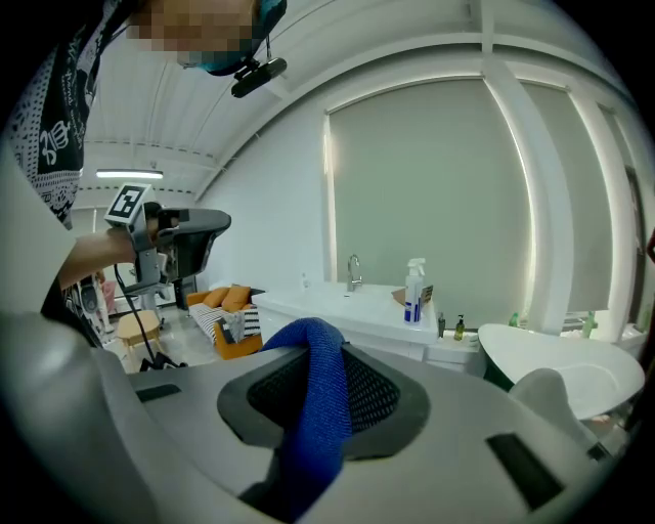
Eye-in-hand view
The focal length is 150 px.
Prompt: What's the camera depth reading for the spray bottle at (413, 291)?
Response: 18.7in

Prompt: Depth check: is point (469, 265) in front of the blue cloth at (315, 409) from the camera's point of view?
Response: No

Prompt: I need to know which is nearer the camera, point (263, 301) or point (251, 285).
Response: Point (263, 301)

